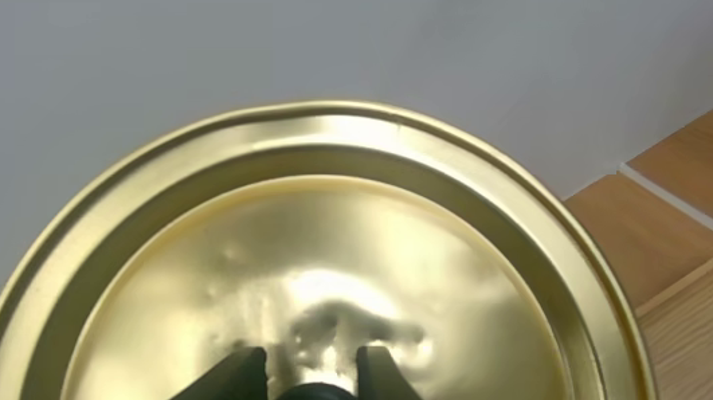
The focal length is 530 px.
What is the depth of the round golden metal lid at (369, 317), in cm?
13.2
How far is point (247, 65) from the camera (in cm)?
30.8
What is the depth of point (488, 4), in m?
0.37
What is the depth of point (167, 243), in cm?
14.1
